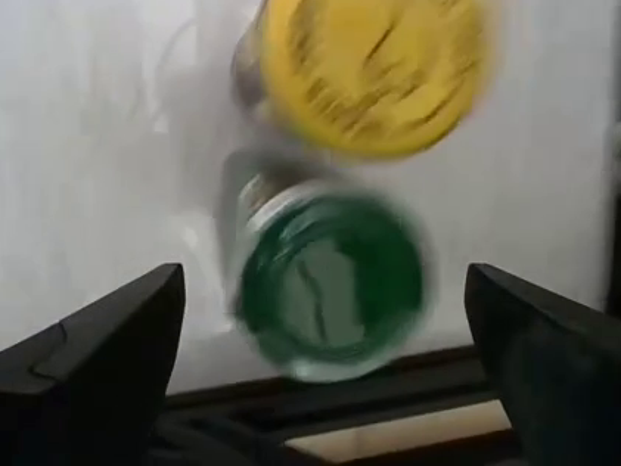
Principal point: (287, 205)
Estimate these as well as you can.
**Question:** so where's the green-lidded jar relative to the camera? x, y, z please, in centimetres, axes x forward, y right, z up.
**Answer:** [10.3, 0.7, -0.8]

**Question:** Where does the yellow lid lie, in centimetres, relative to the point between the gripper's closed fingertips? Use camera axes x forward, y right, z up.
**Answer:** [-1.6, 0.7, 5.0]

